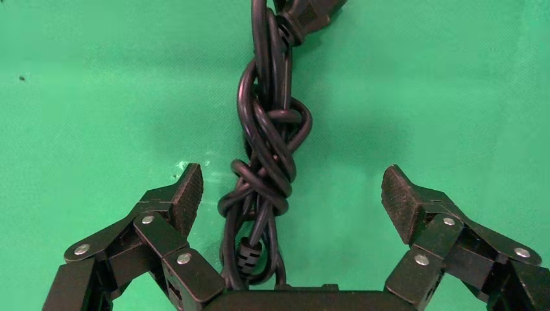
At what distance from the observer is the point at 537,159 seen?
0.178 m

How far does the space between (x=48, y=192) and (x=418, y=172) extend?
24.3cm

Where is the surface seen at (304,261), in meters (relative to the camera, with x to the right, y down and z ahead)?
(0.020, 0.071, 0.195)

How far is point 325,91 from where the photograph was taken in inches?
6.75

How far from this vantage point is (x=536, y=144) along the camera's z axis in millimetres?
176

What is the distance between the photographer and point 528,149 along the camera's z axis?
0.580 ft

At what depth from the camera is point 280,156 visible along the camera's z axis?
0.481 ft

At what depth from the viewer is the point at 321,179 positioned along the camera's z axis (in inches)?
7.19

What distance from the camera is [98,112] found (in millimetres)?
174

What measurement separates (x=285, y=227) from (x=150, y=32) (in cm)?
14.7

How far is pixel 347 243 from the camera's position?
0.629 ft

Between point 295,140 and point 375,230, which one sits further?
point 375,230

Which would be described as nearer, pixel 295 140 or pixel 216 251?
pixel 295 140

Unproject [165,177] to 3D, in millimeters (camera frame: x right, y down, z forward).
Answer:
(-71, 12, 182)

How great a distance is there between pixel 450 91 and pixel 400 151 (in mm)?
46

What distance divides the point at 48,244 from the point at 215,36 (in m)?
0.181

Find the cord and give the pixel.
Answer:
(266, 161)
